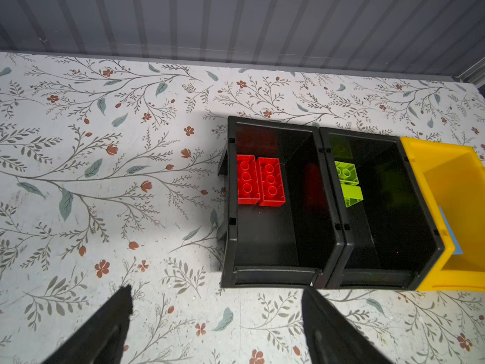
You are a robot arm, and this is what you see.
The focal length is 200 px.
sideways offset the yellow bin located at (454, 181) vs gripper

Right: 35.9 centimeters

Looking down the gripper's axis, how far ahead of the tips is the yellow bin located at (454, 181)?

Roughly 20.9 centimeters

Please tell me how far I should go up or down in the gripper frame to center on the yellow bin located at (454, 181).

Down: 4.9 centimeters

